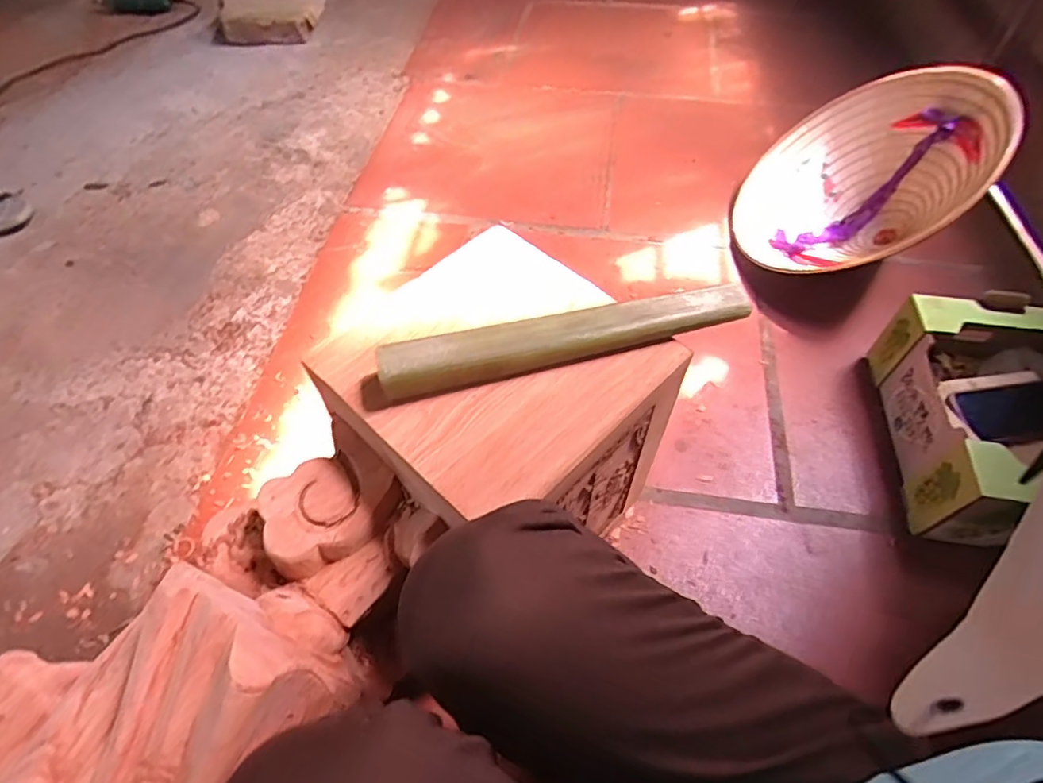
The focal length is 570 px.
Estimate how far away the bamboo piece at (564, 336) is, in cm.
48.6
